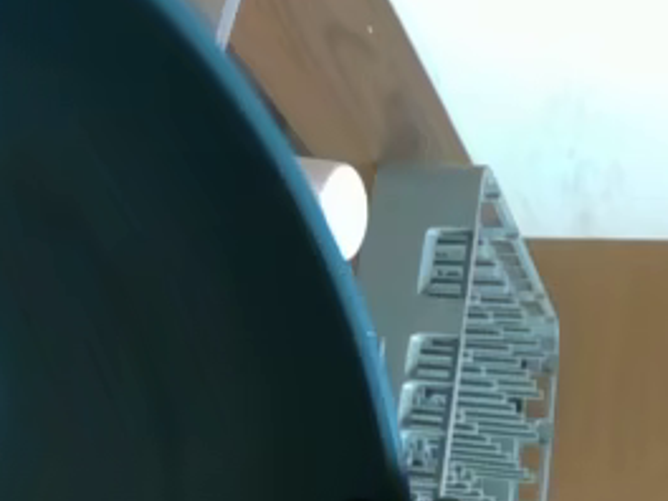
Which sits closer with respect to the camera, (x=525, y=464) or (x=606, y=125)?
(x=606, y=125)

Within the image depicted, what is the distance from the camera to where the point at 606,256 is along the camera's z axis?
121.6 centimetres

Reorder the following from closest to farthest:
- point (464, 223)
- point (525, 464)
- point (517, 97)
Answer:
point (464, 223) → point (517, 97) → point (525, 464)

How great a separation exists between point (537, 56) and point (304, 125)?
30.8cm

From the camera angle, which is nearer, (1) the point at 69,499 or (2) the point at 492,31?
(1) the point at 69,499

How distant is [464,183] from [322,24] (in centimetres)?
18.6

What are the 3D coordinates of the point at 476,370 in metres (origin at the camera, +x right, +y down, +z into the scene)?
(0.149, 0.124, 0.844)

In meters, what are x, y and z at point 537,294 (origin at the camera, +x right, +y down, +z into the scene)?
(0.240, 0.052, 0.952)

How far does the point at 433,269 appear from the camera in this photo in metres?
0.694

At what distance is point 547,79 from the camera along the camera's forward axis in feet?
2.752

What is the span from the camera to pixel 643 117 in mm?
882

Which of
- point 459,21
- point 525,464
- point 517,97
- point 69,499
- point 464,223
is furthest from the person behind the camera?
point 525,464

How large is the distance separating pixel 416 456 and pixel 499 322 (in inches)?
11.37

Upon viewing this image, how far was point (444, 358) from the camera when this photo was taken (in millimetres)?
661

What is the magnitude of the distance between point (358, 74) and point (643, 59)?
0.296 meters

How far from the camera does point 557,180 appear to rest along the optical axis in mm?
1060

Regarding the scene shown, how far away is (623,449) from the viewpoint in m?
1.110

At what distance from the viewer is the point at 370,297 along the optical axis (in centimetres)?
70.1

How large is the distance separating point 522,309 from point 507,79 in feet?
0.860

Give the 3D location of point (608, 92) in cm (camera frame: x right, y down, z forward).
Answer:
(28.9, -16.6, 84.3)

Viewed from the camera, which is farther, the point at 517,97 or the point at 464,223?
the point at 517,97

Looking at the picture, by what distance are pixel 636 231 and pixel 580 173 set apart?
20.9cm

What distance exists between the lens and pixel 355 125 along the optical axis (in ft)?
2.313
